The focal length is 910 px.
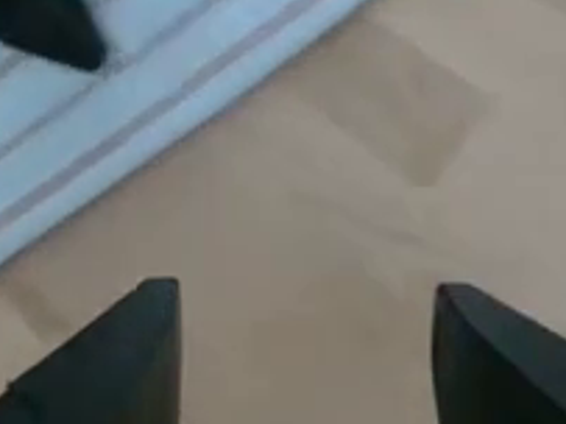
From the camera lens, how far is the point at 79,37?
13.29 inches

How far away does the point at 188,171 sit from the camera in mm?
397

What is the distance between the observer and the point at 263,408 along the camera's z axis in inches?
15.33

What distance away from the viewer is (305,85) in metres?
0.40

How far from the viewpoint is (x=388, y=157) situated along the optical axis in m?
0.39

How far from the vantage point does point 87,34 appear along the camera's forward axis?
341mm

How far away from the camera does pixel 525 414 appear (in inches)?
3.23

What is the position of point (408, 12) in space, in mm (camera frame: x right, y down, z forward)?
(54, -87, 393)

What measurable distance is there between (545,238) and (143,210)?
0.17 m

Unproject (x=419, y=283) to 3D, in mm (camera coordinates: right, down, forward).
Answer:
(57, 29, 387)

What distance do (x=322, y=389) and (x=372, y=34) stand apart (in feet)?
0.50

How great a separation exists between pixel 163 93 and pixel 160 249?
0.228 feet

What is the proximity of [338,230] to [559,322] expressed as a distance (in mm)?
98

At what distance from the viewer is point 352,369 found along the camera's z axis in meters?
0.39

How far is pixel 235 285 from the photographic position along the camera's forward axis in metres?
0.39

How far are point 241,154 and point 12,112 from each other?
0.11 metres

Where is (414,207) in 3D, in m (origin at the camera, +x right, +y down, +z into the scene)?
(0.055, -0.002, 0.389)
